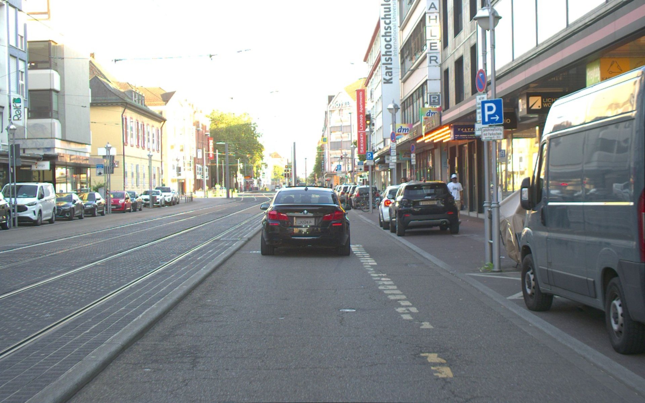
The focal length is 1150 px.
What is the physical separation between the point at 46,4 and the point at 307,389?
71.3 meters

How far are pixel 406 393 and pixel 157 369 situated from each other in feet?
7.53

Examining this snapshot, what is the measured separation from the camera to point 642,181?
9.28 meters

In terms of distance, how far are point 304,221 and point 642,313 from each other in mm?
13941

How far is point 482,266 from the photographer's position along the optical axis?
20369 mm

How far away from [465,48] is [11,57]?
27225mm

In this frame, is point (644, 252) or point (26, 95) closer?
point (644, 252)

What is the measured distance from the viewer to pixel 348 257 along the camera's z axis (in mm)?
23538

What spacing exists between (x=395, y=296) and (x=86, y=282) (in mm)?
4954

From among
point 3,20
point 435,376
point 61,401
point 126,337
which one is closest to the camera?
point 61,401

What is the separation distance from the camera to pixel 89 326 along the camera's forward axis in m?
11.8

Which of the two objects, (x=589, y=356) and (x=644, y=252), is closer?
(x=644, y=252)

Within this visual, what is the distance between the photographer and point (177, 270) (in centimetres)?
1918

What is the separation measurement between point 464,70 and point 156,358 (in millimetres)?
40600

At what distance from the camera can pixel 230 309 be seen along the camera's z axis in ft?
45.9

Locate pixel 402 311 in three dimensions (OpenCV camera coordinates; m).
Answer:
(0.97, 1.34, 13.66)

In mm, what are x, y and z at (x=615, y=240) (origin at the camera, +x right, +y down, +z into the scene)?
(2580, 376, 10064)

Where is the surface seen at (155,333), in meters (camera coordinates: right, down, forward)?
(-1.67, 1.37, 11.65)

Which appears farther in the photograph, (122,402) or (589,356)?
(589,356)

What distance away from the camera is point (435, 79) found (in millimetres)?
64389

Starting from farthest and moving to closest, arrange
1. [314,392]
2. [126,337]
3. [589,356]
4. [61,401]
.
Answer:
[126,337]
[589,356]
[314,392]
[61,401]

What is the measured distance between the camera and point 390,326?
12.2 m

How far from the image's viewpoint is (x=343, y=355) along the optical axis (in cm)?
1012
